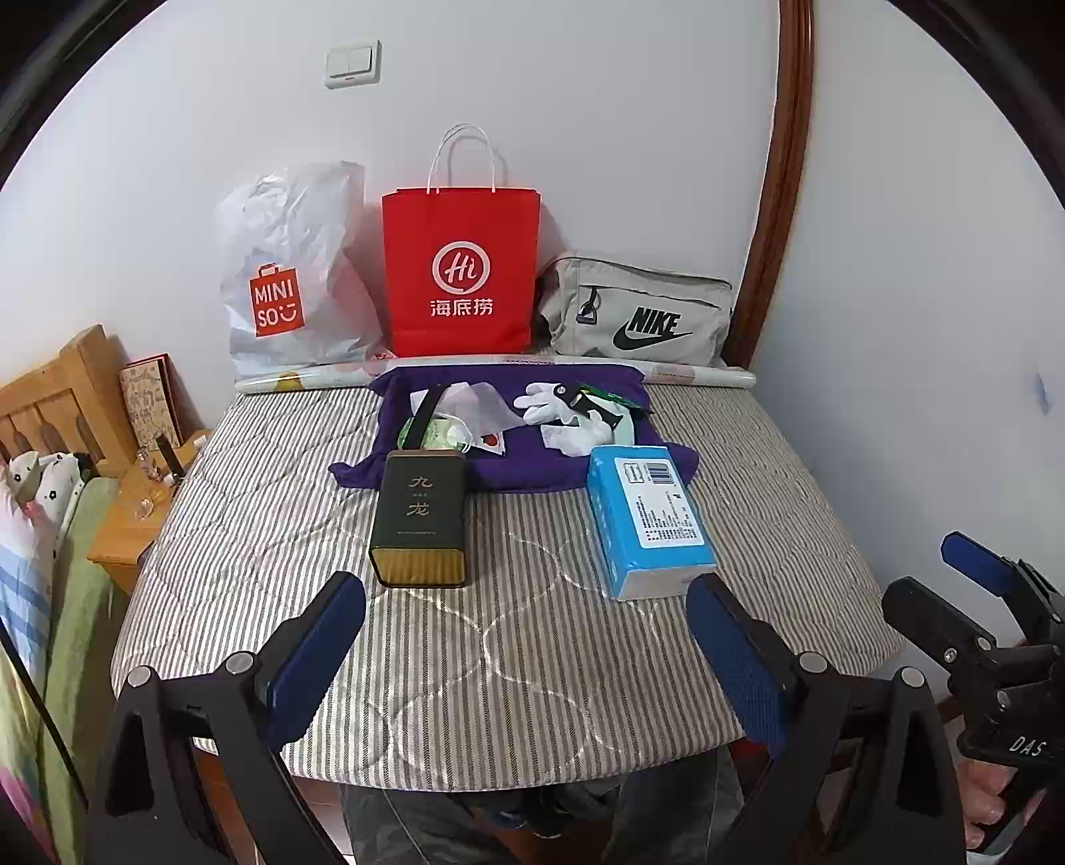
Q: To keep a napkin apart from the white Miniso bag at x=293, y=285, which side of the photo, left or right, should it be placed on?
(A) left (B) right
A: (B)
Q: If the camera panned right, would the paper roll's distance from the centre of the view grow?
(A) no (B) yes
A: (A)
